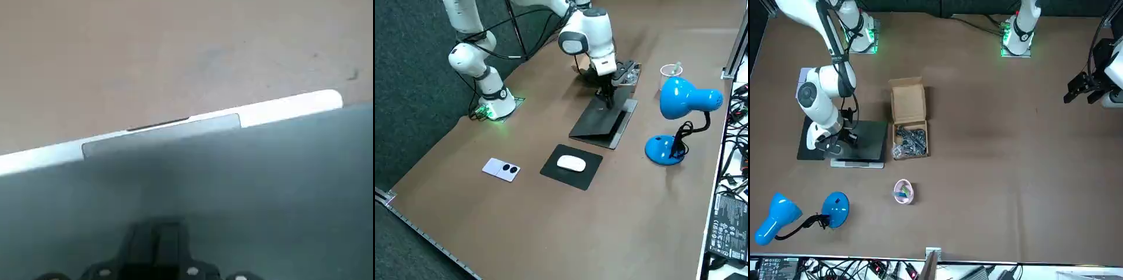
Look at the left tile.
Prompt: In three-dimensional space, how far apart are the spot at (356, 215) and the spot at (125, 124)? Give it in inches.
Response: approx. 8.5 inches

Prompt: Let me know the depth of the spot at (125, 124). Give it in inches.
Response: approx. 9.7 inches

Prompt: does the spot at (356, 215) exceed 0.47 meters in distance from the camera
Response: no

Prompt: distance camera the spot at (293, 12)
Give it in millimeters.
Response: approx. 244 millimeters

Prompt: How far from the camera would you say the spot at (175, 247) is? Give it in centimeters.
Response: approx. 12.0 centimeters

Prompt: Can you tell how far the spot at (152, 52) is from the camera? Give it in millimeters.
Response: approx. 244 millimeters

